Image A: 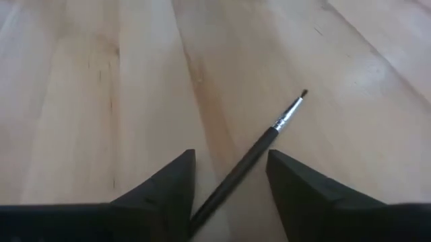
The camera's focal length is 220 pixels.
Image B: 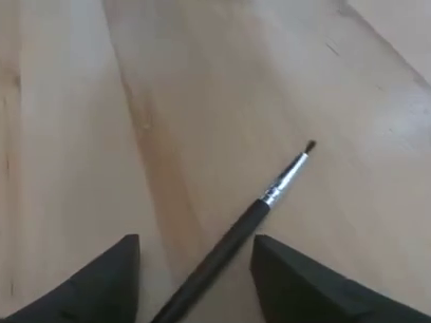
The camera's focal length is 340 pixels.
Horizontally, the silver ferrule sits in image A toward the right.
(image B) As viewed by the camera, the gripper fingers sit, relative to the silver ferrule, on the left.
